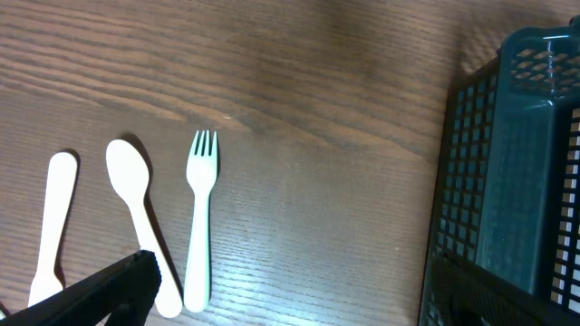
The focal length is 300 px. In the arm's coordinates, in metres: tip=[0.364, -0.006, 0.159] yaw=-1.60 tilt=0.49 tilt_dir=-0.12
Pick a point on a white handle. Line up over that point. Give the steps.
White handle: at (196, 299)
Spot straight below the gripper: (281, 206)
Error right in the picture ≈ -0.074 m
Error up in the picture ≈ -0.081 m
Picture right, in the arm's axes = (cos(yaw), sin(yaw)) = (cos(-1.60), sin(-1.60)) = (-0.029, -1.000)
Picture up, in the arm's axes = (-sin(yaw), cos(yaw)) = (1.000, -0.029)
Move = error right * picture right + error up * picture up = -0.074 * (-0.029, -1.000) + (-0.081) * (1.000, -0.029) = (-0.079, 0.076) m
Target = tip + move = (0.364, -0.006) + (-0.079, 0.076) = (0.285, 0.070) m
Length of the move = sqrt((-0.079)^2 + 0.076^2) = 0.110 m
Lined up before the move (within 0.02 m)? 0.110 >= 0.02, so no
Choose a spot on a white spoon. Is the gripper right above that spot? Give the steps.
White spoon: at (128, 168)
Spot straight below the gripper: (281, 206)
Error right in the picture ≈ -0.133 m
Error up in the picture ≈ 0.032 m
Picture right, in the arm's axes = (cos(yaw), sin(yaw)) = (cos(-1.60), sin(-1.60)) = (-0.029, -1.000)
Picture up, in the arm's axes = (-sin(yaw), cos(yaw)) = (1.000, -0.029)
Move = error right * picture right + error up * picture up = -0.133 * (-0.029, -1.000) + 0.032 * (1.000, -0.029) = (0.036, 0.132) m
Target = tip + move = (0.364, -0.006) + (0.036, 0.132) = (0.400, 0.126) m
Length of the move = sqrt(0.036^2 + 0.132^2) = 0.137 m
Lined up (within 0.02 m)? 0.137 >= 0.02, so no
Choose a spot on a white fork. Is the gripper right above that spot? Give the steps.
White fork: at (202, 162)
Spot straight below the gripper: (281, 206)
Error right in the picture ≈ -0.068 m
Error up in the picture ≈ 0.038 m
Picture right, in the arm's axes = (cos(yaw), sin(yaw)) = (cos(-1.60), sin(-1.60)) = (-0.029, -1.000)
Picture up, in the arm's axes = (-sin(yaw), cos(yaw)) = (1.000, -0.029)
Move = error right * picture right + error up * picture up = -0.068 * (-0.029, -1.000) + 0.038 * (1.000, -0.029) = (0.040, 0.067) m
Target = tip + move = (0.364, -0.006) + (0.040, 0.067) = (0.404, 0.061) m
Length of the move = sqrt(0.040^2 + 0.067^2) = 0.078 m
Lined up (within 0.02 m)? 0.078 >= 0.02, so no
